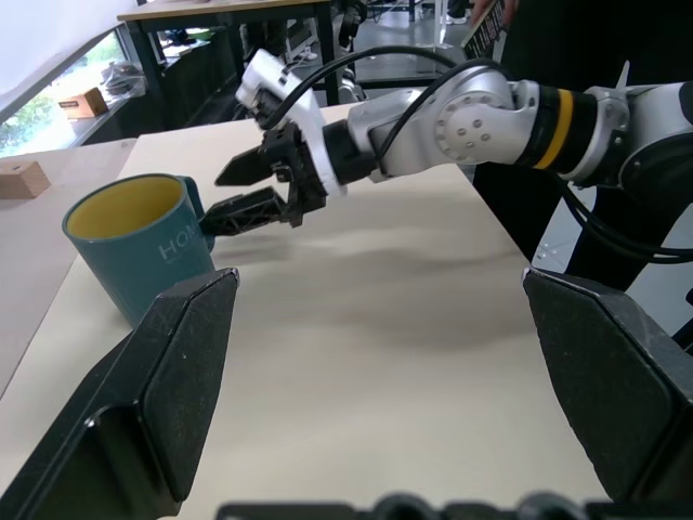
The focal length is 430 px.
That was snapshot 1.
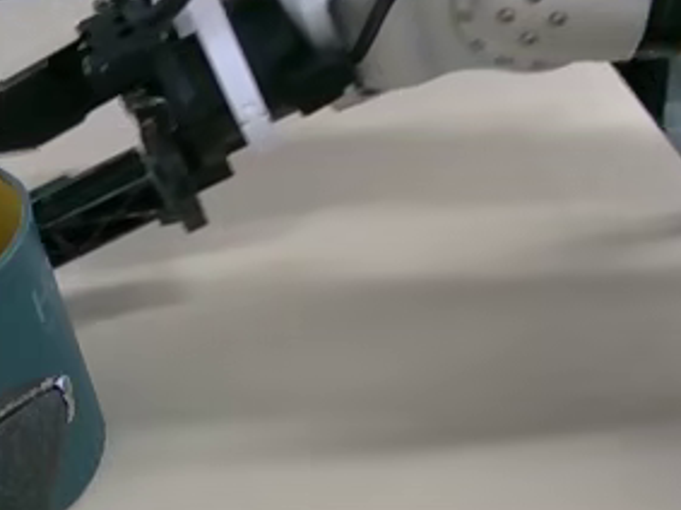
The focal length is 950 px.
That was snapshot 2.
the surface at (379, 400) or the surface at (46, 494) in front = the surface at (46, 494)
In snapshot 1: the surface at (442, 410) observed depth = 25.8 cm
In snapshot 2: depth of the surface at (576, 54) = 33.7 cm
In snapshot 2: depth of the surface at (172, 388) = 34.3 cm
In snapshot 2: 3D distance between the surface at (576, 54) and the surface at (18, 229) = 19.5 cm
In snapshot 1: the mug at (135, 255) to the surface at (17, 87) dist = 97.8 cm
